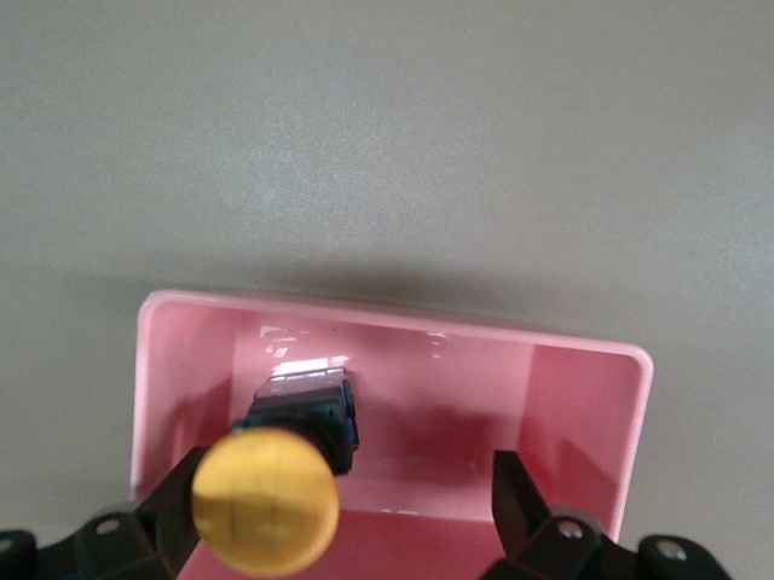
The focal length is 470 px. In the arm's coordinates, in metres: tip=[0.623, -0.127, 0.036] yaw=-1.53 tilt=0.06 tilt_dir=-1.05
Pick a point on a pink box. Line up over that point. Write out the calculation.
Pink box: pixel (452, 389)
Where the gripper would land: (359, 435)
Gap right in the image ≈ 0.042 m
Gap up in the image ≈ 0.013 m
Image right, in the arm's axes = (cos(yaw), sin(yaw)) = (cos(-1.53), sin(-1.53)) = (0.041, -0.999)
Image up, in the arm's axes = (-sin(yaw), cos(yaw)) = (0.999, 0.041)
Move = gap right × image right + gap up × image up = 0.042 × (0.041, -0.999) + 0.013 × (0.999, 0.041) = (0.015, -0.041) m
New position = tip + move = (0.623, -0.127) + (0.015, -0.041) = (0.638, -0.168) m
Distance to move = √(0.015² + (-0.041)²) = 0.044 m
Lined up already (within 0.02 m)? 0.044 ≥ 0.02, so no
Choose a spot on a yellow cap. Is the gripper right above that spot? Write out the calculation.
Yellow cap: pixel (264, 488)
Where the gripper would land: (359, 435)
Gap right in the image ≈ -0.023 m
Gap up in the image ≈ 0.015 m, after correcting for the viewing angle (in raw pixels, the point is below the landing spot)
Image right, in the arm's axes = (cos(yaw), sin(yaw)) = (cos(-1.53), sin(-1.53)) = (0.041, -0.999)
Image up, in the arm's axes = (-sin(yaw), cos(yaw)) = (0.999, 0.041)
Move = gap right × image right + gap up × image up = -0.023 × (0.041, -0.999) + 0.015 × (0.999, 0.041) = (0.014, 0.024) m
New position = tip + move = (0.623, -0.127) + (0.014, 0.024) = (0.637, -0.103) m
Distance to move = √(0.014² + 0.024²) = 0.028 m
Lined up (within 0.02 m)? 0.028 ≥ 0.02, so no
